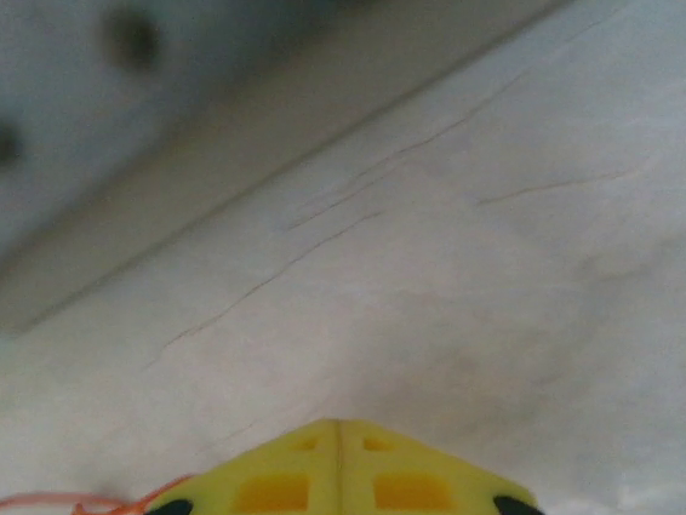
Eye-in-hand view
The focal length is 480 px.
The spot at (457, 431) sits 9.7 cm from the camera.
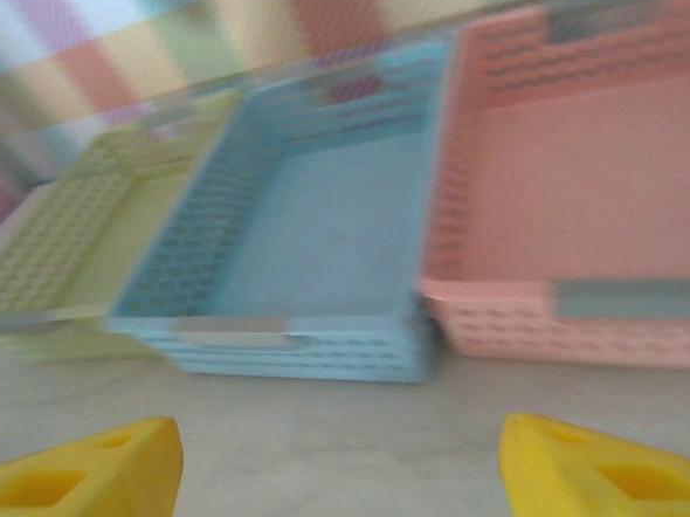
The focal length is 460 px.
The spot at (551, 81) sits 40.8 cm from the camera.
